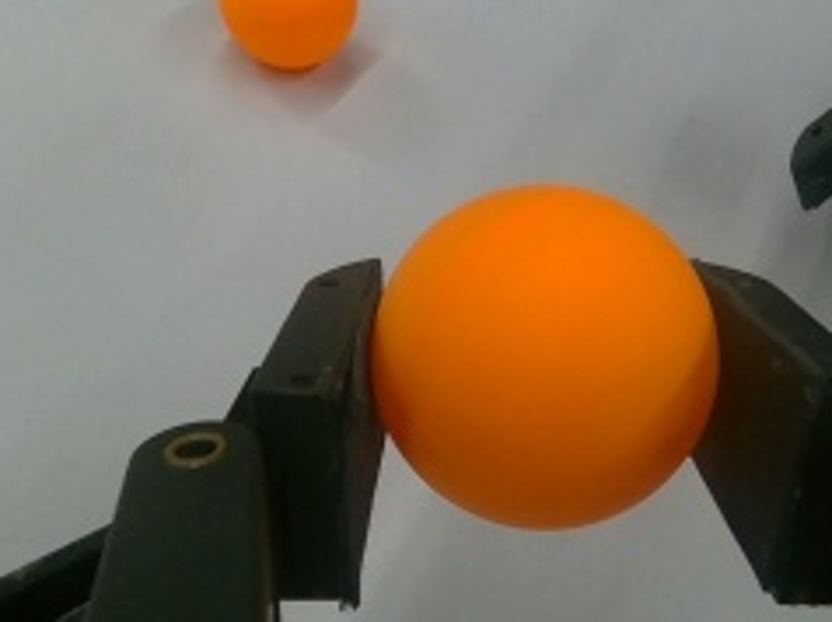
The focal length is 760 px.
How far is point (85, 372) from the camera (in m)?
0.17
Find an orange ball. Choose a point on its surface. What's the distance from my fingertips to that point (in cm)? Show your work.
Where the fingertips would meet: at (522, 328), depth ≈ 11.2 cm
Orange ball: at (543, 330), depth ≈ 8.1 cm
Forward = object depth − fingertip depth = 8.1 − 11.2 = -3.1 cm
Right of the fingertips ≈ 0.0 cm
Down from the fingertips ≈ 0.0 cm
Total distance = √(forward² + right² + down²) = √((-3.1)² + 0.0² + 0.0²) = 3.1 cm
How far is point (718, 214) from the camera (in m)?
0.23
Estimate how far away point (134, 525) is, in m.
0.06
